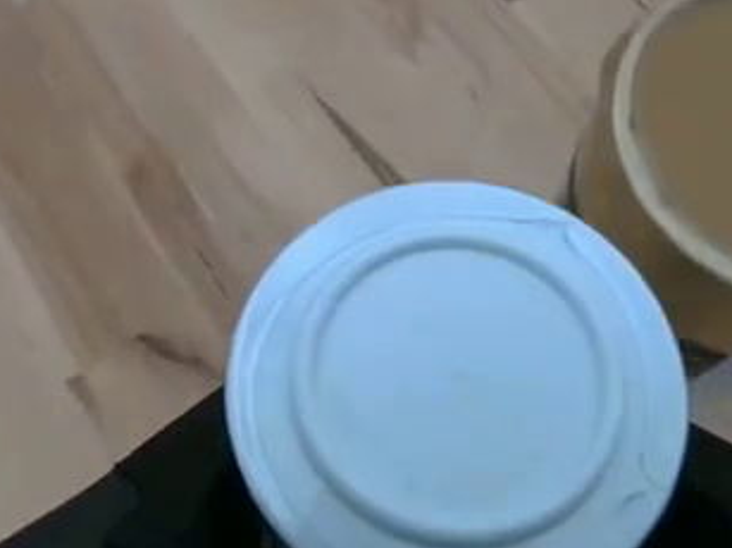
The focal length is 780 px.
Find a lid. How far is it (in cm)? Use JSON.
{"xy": [458, 413], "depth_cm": 7.2}
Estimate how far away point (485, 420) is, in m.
0.07
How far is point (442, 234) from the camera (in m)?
0.08
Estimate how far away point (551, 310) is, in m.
0.08
